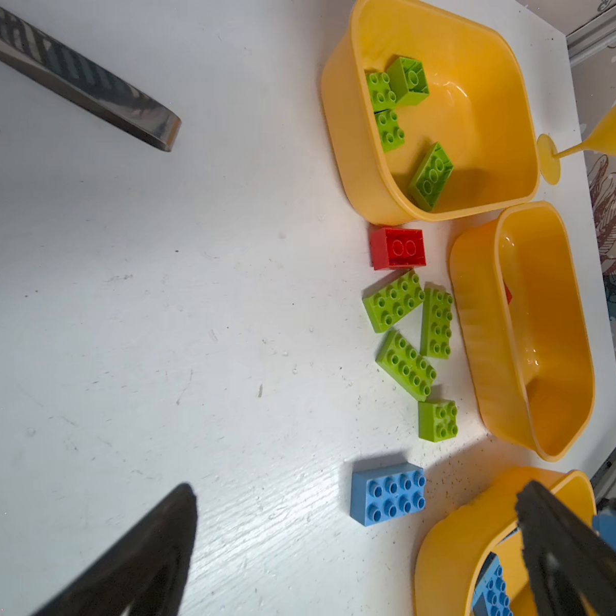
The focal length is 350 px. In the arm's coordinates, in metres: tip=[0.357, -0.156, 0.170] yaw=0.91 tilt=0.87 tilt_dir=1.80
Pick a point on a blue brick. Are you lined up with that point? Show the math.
Blue brick: pixel (387, 491)
Spot straight below the gripper: (202, 422)
Offset right in the picture ≈ 0.136 m
Offset up in the picture ≈ -0.059 m
Picture right, in the arm's axes = (cos(yaw), sin(yaw)) = (cos(0.91), sin(0.91)) = (0.614, 0.790)
Picture up, in the arm's axes = (-sin(yaw), cos(yaw)) = (-0.790, 0.614)
Move = offset right · picture right + offset up · picture up = 0.136 · (0.614, 0.790) + (-0.059) · (-0.790, 0.614) = (0.130, 0.071) m
Target = tip + move = (0.357, -0.156) + (0.130, 0.071) = (0.487, -0.085) m
Distance to move = √(0.130² + 0.071²) = 0.148 m
Lined up (within 0.02 m)? 0.148 ≥ 0.02, so no
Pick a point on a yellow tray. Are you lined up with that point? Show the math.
Yellow tray: pixel (473, 114)
Spot straight below the gripper: (202, 422)
Offset right in the picture ≈ 0.280 m
Offset up in the picture ≈ 0.308 m
Picture right, in the arm's axes = (cos(yaw), sin(yaw)) = (cos(0.91), sin(0.91)) = (0.614, 0.790)
Picture up, in the arm's axes = (-sin(yaw), cos(yaw)) = (-0.790, 0.614)
Move = offset right · picture right + offset up · picture up = 0.280 · (0.614, 0.790) + 0.308 · (-0.790, 0.614) = (-0.071, 0.410) m
Target = tip + move = (0.357, -0.156) + (-0.071, 0.410) = (0.286, 0.254) m
Distance to move = √((-0.071)² + 0.410²) = 0.416 m
Lined up (within 0.02 m)? 0.416 ≥ 0.02, so no
